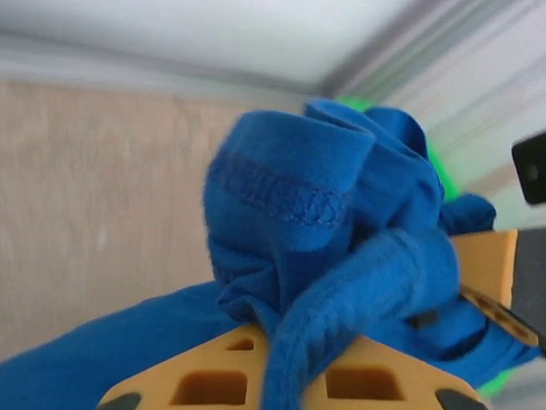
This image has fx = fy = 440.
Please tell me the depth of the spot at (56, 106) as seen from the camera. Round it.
38 centimetres

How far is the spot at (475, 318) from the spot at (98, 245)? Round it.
28 centimetres

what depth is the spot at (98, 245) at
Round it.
35 centimetres

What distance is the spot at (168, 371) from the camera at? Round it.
7 centimetres

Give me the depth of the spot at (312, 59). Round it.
76 centimetres

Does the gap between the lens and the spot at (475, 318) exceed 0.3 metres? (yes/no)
no

